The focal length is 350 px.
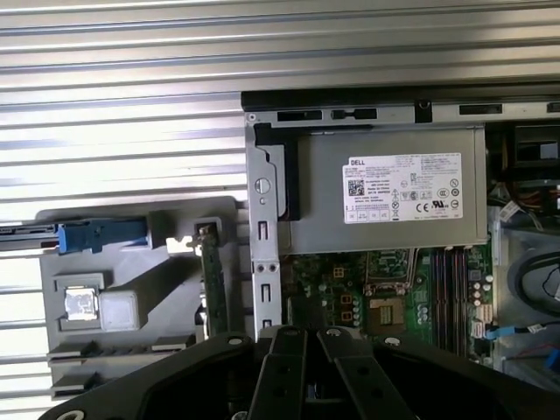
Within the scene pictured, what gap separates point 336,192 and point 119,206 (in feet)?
0.86

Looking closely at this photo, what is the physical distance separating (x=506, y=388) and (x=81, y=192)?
406 millimetres

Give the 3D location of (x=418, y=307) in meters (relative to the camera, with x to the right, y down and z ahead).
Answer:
(0.149, 0.101, 0.372)

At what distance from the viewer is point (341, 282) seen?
36.8 cm

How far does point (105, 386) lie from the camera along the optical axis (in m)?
0.09

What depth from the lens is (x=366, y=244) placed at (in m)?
0.23

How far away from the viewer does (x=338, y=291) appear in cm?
36.9

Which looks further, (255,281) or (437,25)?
(437,25)

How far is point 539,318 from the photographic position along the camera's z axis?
1.264 ft

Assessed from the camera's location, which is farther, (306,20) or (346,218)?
(306,20)

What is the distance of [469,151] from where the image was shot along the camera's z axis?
22.3 centimetres

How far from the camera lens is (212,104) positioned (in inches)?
14.67

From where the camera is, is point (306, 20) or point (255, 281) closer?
point (255, 281)

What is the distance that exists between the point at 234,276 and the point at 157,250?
0.09m

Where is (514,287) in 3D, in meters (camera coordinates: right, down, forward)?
(0.263, 0.082, 0.384)

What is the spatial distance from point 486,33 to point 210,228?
1.173 feet

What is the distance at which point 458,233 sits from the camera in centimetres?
22.5

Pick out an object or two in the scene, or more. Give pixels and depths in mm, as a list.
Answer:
- ram [211, 283]: 313 mm
